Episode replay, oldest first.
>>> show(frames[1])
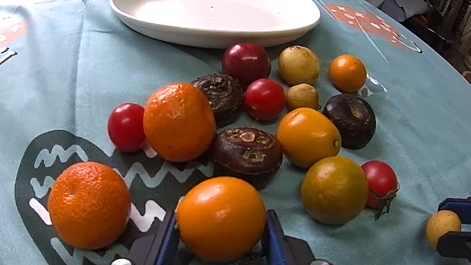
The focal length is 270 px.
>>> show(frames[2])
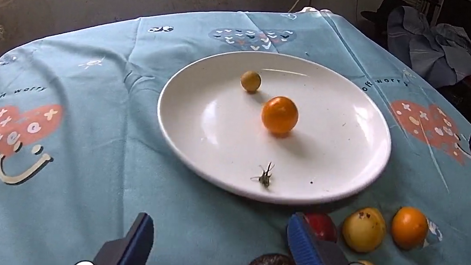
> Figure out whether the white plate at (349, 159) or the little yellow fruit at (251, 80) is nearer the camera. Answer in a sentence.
Between the little yellow fruit at (251, 80) and the white plate at (349, 159), the one closer to the camera is the white plate.
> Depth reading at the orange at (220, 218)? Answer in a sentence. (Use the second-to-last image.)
The camera depth at the orange at (220, 218) is 0.101 meters.
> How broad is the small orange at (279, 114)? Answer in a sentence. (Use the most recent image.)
For the small orange at (279, 114), the width is 0.040 meters.
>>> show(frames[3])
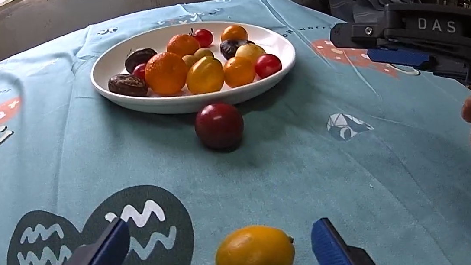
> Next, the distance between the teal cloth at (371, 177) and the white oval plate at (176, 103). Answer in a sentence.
The real-world distance between the teal cloth at (371, 177) and the white oval plate at (176, 103) is approximately 0.174 meters.
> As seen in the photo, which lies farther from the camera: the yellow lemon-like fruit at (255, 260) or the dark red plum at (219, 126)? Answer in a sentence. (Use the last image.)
Comparing how far the yellow lemon-like fruit at (255, 260) and the dark red plum at (219, 126) are from the camera, the farther is the dark red plum.
